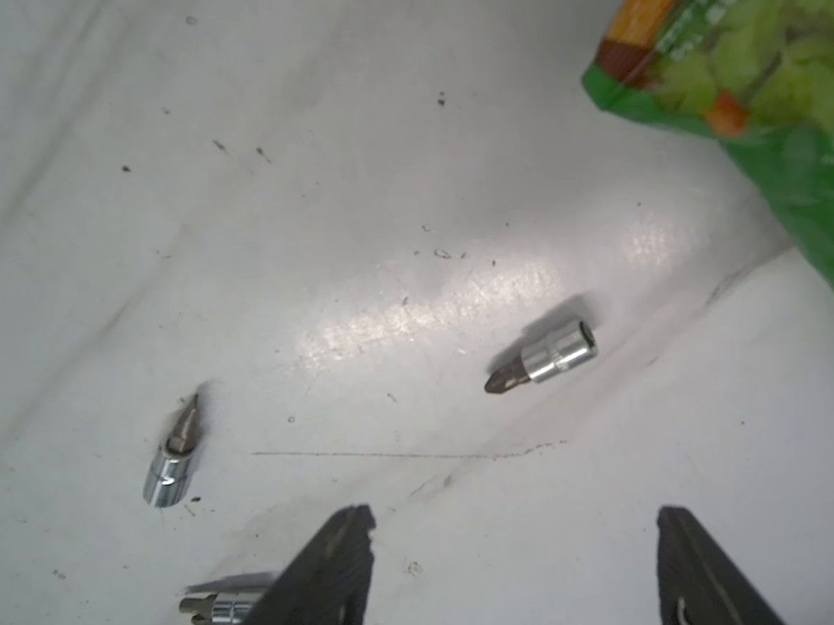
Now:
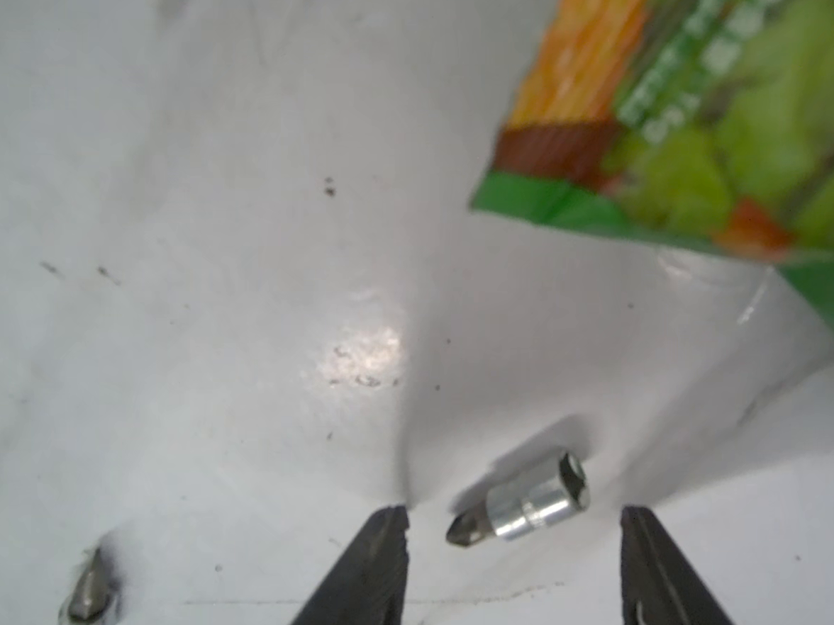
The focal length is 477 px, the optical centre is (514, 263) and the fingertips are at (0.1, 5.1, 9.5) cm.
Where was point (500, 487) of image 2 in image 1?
[531, 346]
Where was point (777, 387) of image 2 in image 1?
[735, 275]
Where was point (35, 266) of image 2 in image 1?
[208, 143]
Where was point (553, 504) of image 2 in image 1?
[575, 352]
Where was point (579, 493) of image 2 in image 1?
[592, 346]
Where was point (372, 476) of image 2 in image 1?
[433, 336]
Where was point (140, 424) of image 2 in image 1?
[257, 283]
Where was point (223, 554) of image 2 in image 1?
[298, 406]
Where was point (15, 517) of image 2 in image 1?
[130, 364]
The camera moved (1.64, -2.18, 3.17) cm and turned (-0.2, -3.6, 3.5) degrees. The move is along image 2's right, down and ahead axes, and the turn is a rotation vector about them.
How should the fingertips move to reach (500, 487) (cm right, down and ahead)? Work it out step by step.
In image 1: (531, 346)
Lens distortion: small
Corrected for the turn = (531, 346) rotated by (0.2, 3.6, -3.5) degrees = (566, 343)
Shift in y = 343 − 487 = -144 px
Pixels from centre = 343 − 263 = 80 px
Depth = (focal length × move down − pixels from centre × move ahead) ÷ shift = (477 × (-2.18) − 80 × 3.17) ÷ (-144) = (-1039.86 − 253.6) ÷ (-144) = -1293.46 ÷ (-144) = 9.0 cm
Right of the camera ≈ -0.3 cm
Down from the camera ≈ 3.9 cm
Offset = (right, down, depth) − fingertips = (-0.3, 3.9, 9.0) − (0.1, 5.1, 9.5) = (-0.4, -1.2, -0.5) cm
Is that point where the fingertips would close? maybe
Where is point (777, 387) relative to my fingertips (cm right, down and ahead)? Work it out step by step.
In image 1: (735, 275)
Lens distortion: small
Corrected for the turn = (735, 275) rotated by (0.2, 3.6, -3.5) degrees = (773, 259)
Shift in y = 259 − 387 = -128 px
Pixels from centre = 259 − 263 = -4 px
Depth = (focal length × move down − pixels from centre × move ahead) ÷ shift = (477 × (-2.18) − (-4) × 3.17) ÷ (-128) = (-1039.86 − (-12.68)) ÷ (-128) = -1027.18 ÷ (-128) = 8.0 cm
Right of the camera = (x − centre x) × depth ÷ focal length = (777 − 514) × 8.0 ÷ 477 = 4.4 cm
Down from the camera = (y − centre y) × depth ÷ focal length = (387 − 263) × 8.0 ÷ 477 = 2.1 cm
Offset = (right, down, depth) − fingertips = (4.4, 2.1, 8.0) − (0.1, 5.1, 9.5) = (4.3, -3.0, -1.5) cm
Is that point where the fingertips would close? no
